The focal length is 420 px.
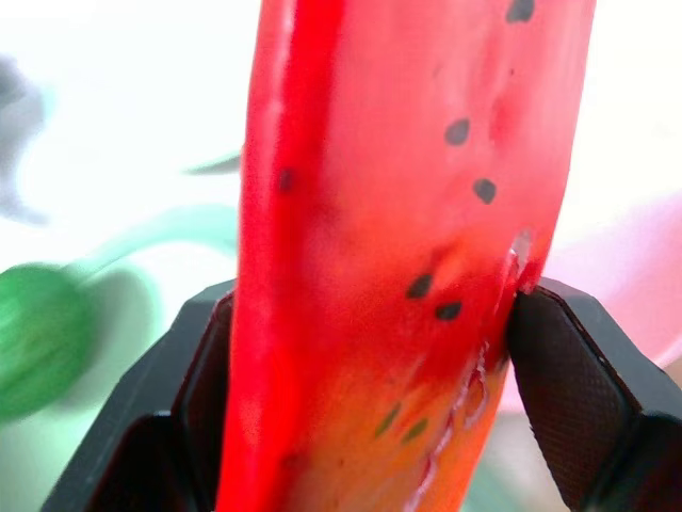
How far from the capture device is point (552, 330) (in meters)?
0.07

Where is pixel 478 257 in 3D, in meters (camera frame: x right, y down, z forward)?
(0.023, 0.001, 0.068)

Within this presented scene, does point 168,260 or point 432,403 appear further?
point 168,260

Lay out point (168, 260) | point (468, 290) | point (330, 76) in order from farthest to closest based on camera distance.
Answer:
1. point (168, 260)
2. point (468, 290)
3. point (330, 76)

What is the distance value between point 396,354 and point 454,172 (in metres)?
0.03

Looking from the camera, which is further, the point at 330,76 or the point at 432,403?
the point at 432,403

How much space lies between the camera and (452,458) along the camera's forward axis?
0.09m

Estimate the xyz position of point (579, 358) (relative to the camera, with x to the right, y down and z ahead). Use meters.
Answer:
(0.039, 0.017, 0.066)

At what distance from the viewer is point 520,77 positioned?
0.07 metres

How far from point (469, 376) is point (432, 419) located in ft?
0.04

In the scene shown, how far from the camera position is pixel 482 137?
0.208 ft

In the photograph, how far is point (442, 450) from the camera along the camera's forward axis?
0.08 metres

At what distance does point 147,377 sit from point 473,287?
0.174 feet

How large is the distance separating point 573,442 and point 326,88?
66mm

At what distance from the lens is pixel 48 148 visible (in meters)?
0.28

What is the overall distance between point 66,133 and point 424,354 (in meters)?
0.30

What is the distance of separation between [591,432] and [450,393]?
0.02 meters

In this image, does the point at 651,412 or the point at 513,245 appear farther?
the point at 513,245

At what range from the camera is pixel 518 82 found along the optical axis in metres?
0.07

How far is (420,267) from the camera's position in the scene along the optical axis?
0.06 m

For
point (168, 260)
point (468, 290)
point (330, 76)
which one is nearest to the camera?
point (330, 76)

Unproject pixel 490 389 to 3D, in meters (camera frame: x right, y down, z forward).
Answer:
(0.033, 0.029, 0.090)

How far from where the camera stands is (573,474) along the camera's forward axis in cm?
6.8
